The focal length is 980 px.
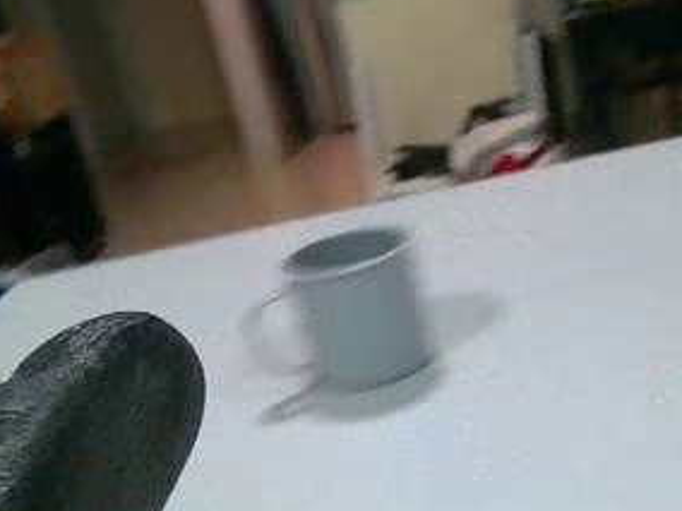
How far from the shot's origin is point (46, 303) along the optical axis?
0.913m

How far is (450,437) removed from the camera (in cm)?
48.5

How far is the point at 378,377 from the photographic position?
558mm

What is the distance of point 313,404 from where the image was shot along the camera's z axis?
0.558 meters

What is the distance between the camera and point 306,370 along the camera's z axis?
23.78 inches

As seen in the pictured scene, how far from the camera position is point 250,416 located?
22.10 inches

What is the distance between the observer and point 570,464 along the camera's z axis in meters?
0.433

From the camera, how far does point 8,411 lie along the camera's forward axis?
75 mm

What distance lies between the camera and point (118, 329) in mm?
93
